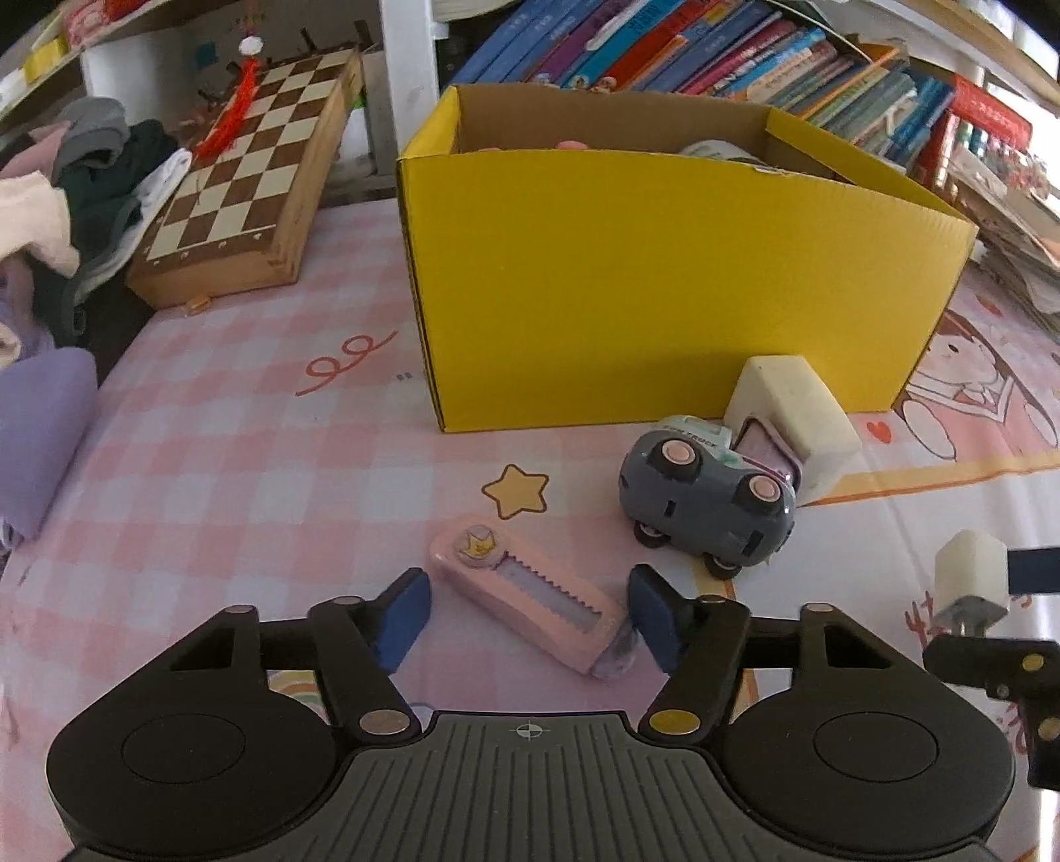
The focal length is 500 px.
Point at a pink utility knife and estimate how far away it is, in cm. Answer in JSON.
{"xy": [530, 597], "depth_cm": 14.7}
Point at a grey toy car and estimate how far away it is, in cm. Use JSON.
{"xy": [705, 503], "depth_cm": 14.9}
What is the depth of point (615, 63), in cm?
37.8
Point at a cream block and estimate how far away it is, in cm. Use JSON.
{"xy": [795, 417], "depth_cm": 16.2}
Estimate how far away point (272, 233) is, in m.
0.27
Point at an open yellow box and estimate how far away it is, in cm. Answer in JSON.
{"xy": [662, 284], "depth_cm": 15.9}
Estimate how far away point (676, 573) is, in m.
0.17
